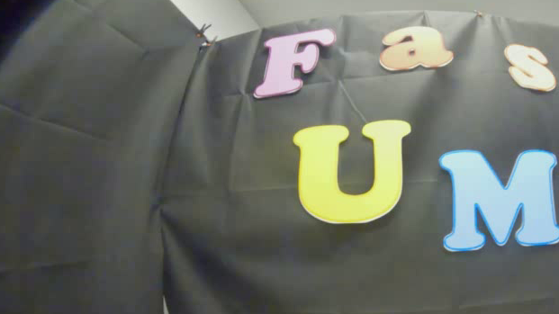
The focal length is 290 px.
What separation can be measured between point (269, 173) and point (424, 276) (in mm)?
590

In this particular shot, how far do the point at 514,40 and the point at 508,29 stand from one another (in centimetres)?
7.3

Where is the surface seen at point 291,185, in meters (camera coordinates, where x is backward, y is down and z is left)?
(-0.884, 0.100, -0.036)

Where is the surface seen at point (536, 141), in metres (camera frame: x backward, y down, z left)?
(-0.612, -0.102, -0.745)

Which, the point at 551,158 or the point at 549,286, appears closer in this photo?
the point at 549,286

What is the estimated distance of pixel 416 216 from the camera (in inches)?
27.46

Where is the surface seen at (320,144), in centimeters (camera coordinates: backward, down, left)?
(-89.6, -4.5, -12.4)

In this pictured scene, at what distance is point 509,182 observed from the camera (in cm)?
61.4

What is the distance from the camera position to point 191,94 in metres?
1.213

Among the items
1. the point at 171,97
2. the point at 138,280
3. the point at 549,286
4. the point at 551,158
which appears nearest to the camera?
the point at 549,286

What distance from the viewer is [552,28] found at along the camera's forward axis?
702mm

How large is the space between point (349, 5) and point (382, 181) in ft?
7.464

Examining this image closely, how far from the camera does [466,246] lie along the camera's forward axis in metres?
0.608

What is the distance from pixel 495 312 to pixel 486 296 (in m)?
0.066

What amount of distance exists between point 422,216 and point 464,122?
1.175ft

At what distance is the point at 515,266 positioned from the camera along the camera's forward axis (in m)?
0.520

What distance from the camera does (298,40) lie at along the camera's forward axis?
1128mm

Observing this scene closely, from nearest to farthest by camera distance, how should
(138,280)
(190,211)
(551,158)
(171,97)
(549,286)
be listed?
(549,286) → (551,158) → (138,280) → (190,211) → (171,97)

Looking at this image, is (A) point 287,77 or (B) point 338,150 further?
(A) point 287,77

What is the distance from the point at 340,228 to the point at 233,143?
1.687 feet

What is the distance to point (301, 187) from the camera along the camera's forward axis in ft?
2.849

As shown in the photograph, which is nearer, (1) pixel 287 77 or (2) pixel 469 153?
(2) pixel 469 153

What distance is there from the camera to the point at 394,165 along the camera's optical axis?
0.776 metres
